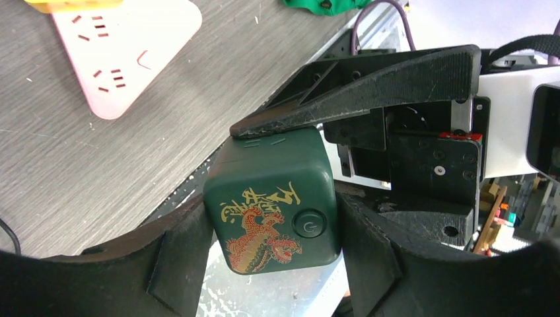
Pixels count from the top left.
1. To slide the pink power strip at (125, 39) away from the centre of the photo, which side of it should I push, right or left?
Right
2. If the gripper traveled in a straight line from the camera to each object, which trip would be longer, the pink power strip at (125, 39) or the dark green cube plug at (269, 185)?
The pink power strip
3. The arm must reach the pink power strip at (125, 39), starting from the dark green cube plug at (269, 185); which direction across the image is that, right or left?
Left
4. If a torch held at the camera lights two identical objects, which ends up lit more strongly, the dark green cube plug at (269, 185) or the pink power strip at (125, 39)?
The dark green cube plug
